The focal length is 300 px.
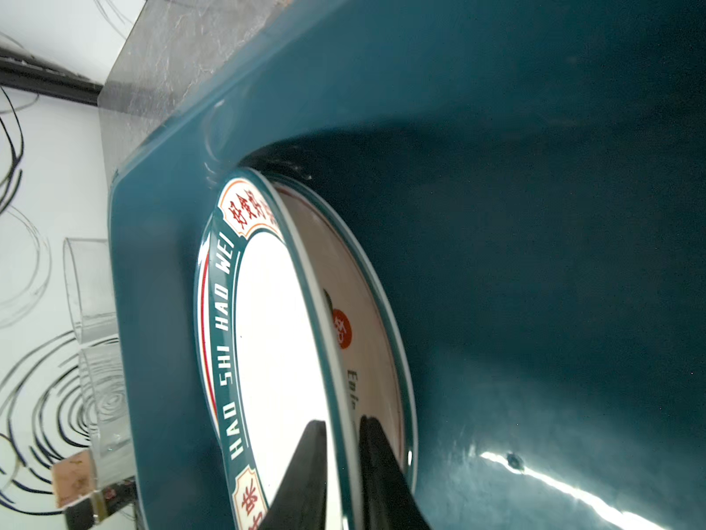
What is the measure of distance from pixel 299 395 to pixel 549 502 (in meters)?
0.10

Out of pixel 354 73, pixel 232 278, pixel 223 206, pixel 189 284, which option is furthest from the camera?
pixel 189 284

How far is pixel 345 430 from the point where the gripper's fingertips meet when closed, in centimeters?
2.6

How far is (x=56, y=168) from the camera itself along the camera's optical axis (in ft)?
1.64

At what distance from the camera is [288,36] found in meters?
0.07

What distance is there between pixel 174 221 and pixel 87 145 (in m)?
0.51

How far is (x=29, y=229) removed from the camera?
47.8 cm

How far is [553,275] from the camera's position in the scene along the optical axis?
96 mm

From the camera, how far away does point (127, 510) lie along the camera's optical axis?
0.59 meters

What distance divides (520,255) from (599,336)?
3.0 centimetres

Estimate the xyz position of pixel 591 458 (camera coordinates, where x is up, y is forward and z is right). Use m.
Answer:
(-0.056, 0.095, 0.074)

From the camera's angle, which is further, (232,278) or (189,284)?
(189,284)

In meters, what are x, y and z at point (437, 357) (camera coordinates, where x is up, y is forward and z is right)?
(-0.036, 0.125, 0.035)

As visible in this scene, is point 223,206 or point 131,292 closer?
point 223,206

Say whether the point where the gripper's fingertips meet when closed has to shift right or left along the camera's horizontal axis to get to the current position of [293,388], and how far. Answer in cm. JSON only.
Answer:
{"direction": "left", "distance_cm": 2.5}

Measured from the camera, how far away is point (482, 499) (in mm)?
119

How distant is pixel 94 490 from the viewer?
36.3 cm

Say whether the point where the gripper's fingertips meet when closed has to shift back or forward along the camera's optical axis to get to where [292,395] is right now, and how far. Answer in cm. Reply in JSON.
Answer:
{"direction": "forward", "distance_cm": 5.6}

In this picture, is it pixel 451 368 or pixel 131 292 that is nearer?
pixel 451 368

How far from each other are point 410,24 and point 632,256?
0.08 meters

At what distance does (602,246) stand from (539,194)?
22mm

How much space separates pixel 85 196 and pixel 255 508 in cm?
61.8

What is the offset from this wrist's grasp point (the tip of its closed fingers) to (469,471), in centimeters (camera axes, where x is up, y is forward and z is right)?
(-2.7, 2.6, 5.1)

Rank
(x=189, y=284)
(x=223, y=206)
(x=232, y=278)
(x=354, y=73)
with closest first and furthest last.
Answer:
(x=354, y=73) → (x=223, y=206) → (x=232, y=278) → (x=189, y=284)

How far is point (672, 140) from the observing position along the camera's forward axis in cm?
7.6

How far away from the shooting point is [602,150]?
0.276ft

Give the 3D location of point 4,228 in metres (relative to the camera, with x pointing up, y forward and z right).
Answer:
(0.056, 0.457, -0.569)
